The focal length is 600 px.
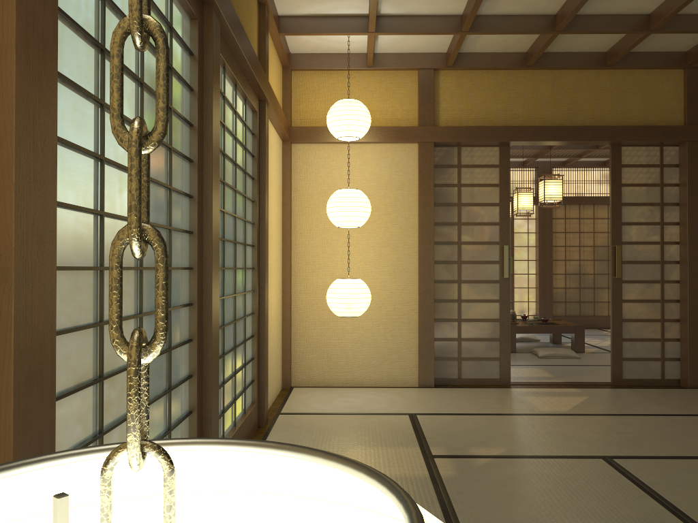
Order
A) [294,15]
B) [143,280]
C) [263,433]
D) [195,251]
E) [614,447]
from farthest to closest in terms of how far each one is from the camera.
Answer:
[294,15] > [263,433] > [614,447] > [195,251] > [143,280]

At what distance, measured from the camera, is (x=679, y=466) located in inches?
128

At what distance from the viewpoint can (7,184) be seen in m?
1.11

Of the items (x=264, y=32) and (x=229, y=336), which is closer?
(x=229, y=336)

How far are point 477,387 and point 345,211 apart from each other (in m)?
2.06

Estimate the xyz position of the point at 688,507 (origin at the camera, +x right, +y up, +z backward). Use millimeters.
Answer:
(1520, -1102, -2703)

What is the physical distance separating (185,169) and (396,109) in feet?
11.3

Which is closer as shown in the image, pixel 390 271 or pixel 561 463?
pixel 561 463

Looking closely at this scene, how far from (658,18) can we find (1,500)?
17.3 ft

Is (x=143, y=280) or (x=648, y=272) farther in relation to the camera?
(x=648, y=272)

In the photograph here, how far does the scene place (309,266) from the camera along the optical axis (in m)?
5.54

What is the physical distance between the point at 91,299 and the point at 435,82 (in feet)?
15.0

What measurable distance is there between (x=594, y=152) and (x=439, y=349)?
5.83m

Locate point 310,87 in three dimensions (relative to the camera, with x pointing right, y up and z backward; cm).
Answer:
(-35, 160, -556)

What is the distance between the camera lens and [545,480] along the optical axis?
305 cm

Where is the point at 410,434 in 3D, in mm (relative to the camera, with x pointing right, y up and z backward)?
(394, -1116, -3903)

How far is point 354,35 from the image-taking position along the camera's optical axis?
15.5ft

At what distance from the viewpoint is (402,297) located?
5527 mm

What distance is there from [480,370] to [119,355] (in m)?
5.69

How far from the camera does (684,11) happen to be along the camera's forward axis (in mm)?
4610

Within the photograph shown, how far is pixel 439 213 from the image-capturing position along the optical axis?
18.6ft

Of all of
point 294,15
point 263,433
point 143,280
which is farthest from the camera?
point 294,15

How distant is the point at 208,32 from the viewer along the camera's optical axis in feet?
8.64
